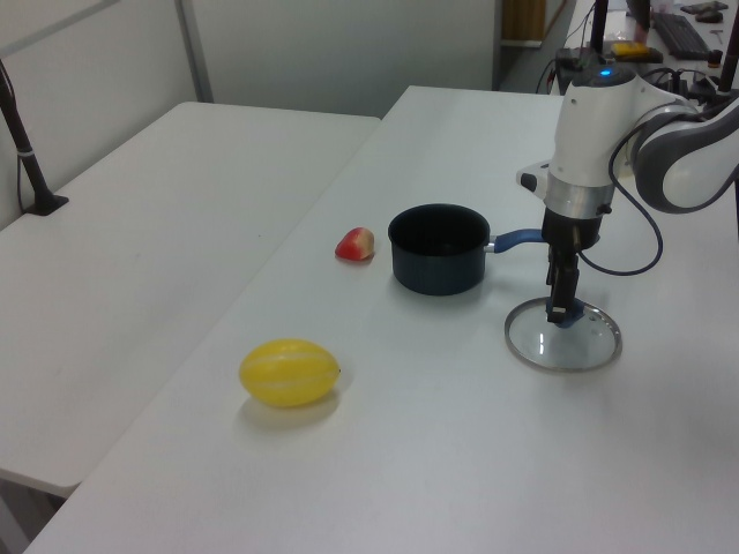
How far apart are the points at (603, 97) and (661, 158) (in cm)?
10.0
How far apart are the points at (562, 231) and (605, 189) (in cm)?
7.9
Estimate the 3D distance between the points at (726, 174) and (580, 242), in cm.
20.8
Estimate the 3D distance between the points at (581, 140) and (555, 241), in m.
0.153
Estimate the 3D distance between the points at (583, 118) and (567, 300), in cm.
25.3
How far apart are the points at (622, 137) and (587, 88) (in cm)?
7.8
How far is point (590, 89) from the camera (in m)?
0.817
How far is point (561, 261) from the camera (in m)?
0.950
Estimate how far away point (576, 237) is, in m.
0.927
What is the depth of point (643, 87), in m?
0.827
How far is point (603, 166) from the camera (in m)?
0.864
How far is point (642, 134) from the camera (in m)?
0.824
